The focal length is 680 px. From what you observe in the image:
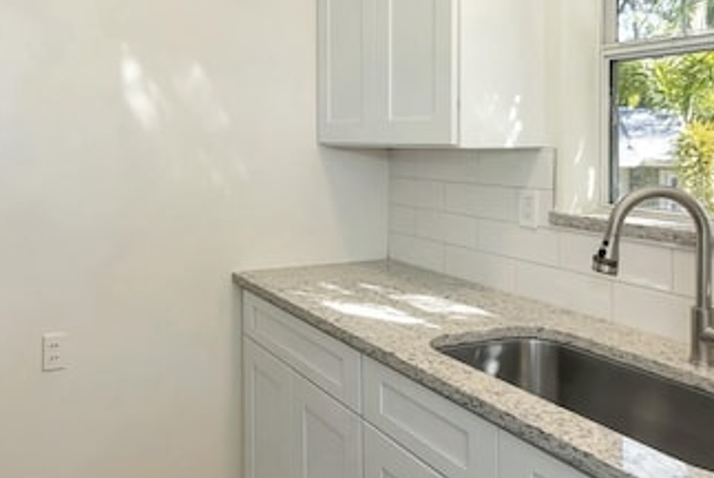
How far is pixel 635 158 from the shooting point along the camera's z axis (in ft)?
6.66

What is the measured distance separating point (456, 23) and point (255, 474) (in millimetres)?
1576

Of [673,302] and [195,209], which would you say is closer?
[673,302]

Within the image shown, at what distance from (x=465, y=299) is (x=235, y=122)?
3.13 ft

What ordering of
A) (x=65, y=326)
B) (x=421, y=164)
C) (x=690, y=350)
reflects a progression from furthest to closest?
(x=421, y=164) > (x=65, y=326) > (x=690, y=350)

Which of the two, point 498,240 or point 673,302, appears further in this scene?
point 498,240

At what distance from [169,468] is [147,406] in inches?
9.3

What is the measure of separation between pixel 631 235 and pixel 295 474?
113 centimetres

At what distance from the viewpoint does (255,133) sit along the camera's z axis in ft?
7.82

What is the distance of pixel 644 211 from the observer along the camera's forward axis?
2.00m

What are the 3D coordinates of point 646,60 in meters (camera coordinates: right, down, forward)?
(0.76, -0.49, 1.98)

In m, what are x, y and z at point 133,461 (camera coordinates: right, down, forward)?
(-0.76, 0.74, 2.28)

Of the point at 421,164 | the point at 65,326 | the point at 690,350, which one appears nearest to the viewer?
the point at 690,350

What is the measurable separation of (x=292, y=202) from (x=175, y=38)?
28.7 inches

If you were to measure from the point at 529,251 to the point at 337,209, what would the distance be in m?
0.73

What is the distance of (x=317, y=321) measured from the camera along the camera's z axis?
187 cm

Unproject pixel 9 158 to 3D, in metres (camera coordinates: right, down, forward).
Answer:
(-1.07, -0.24, 1.93)

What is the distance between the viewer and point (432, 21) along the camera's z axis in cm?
193

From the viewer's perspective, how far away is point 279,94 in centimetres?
242

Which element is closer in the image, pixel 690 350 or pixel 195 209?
pixel 690 350

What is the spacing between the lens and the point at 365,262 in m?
2.67

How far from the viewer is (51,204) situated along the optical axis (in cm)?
203

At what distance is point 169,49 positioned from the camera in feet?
7.12
